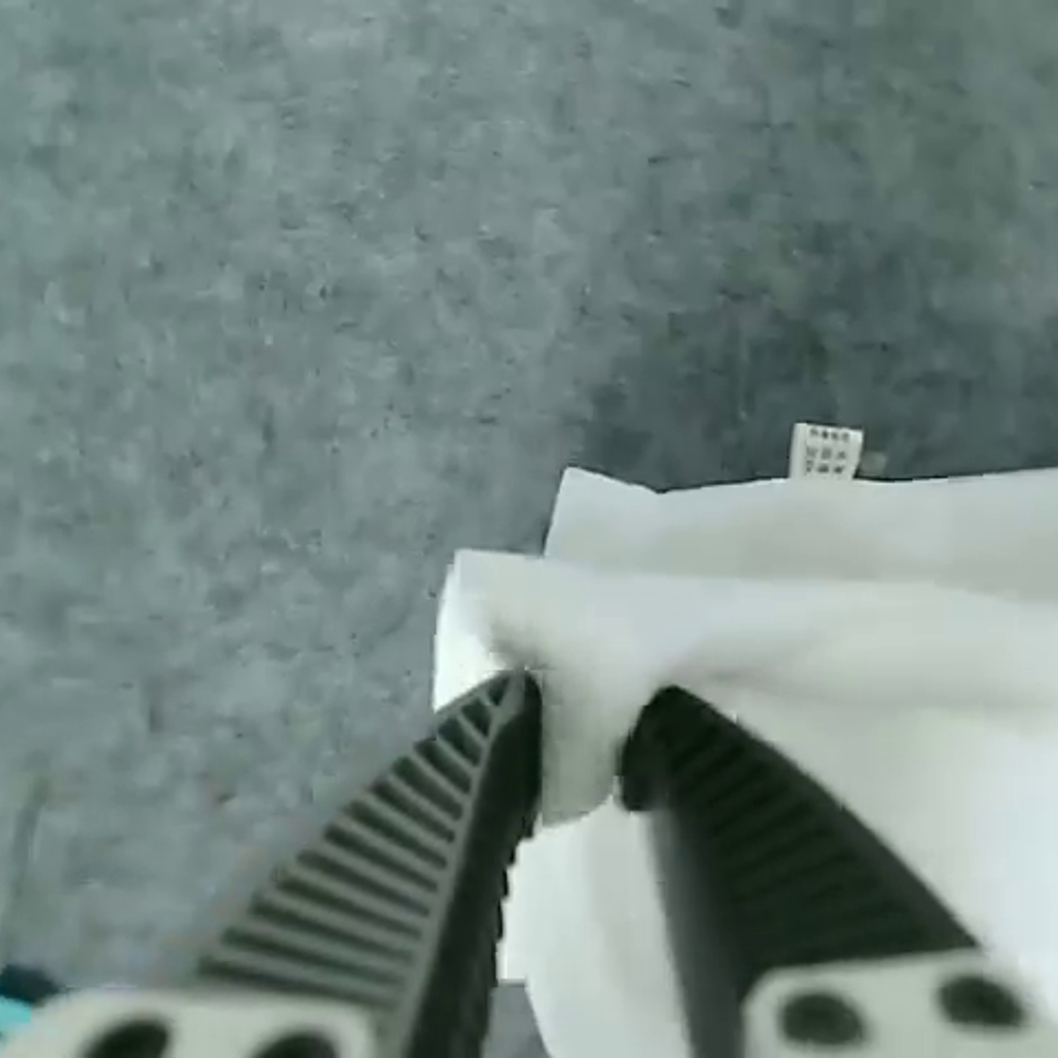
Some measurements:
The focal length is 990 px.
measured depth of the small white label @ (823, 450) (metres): 0.215
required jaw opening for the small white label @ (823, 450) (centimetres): 1.1
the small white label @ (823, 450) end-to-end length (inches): 0.6
